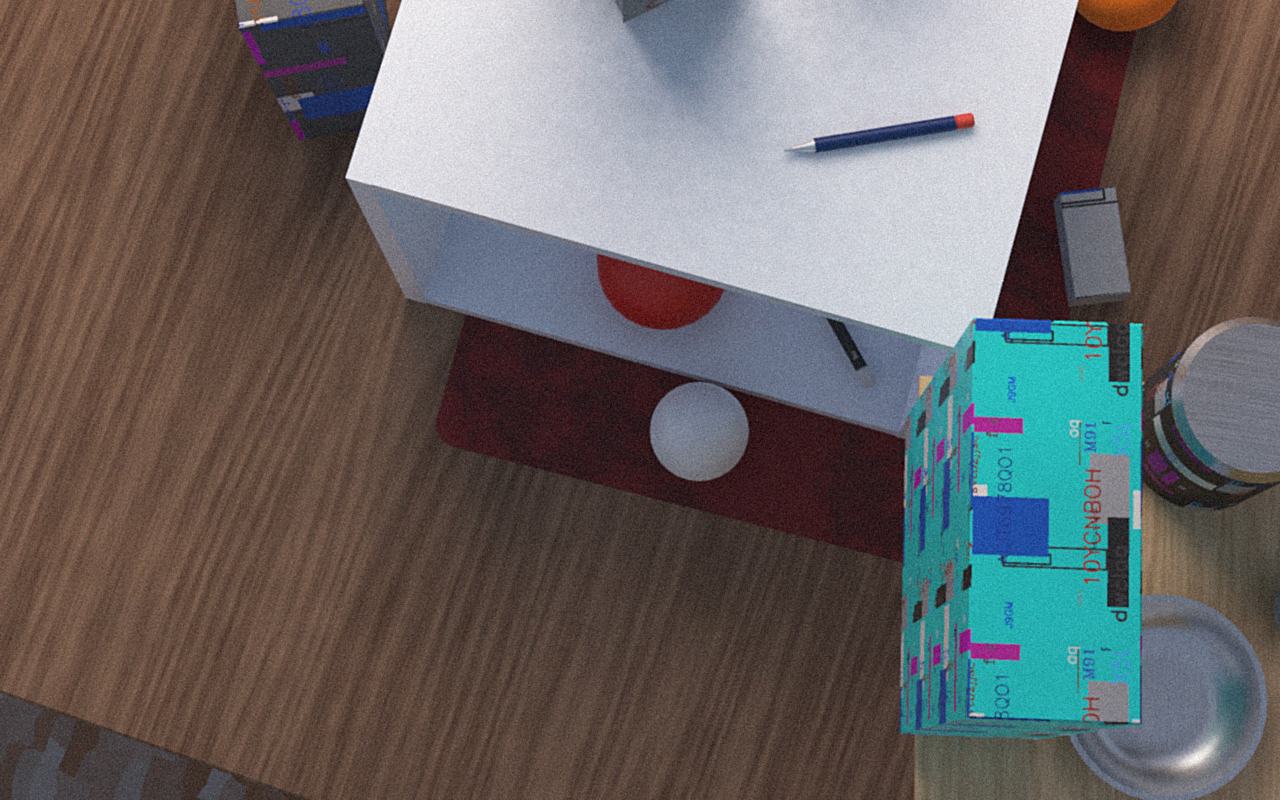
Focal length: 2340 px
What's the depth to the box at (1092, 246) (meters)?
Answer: Around 1.40 m
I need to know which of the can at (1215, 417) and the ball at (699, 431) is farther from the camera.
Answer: The ball
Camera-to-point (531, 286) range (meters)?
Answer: Around 1.41 m
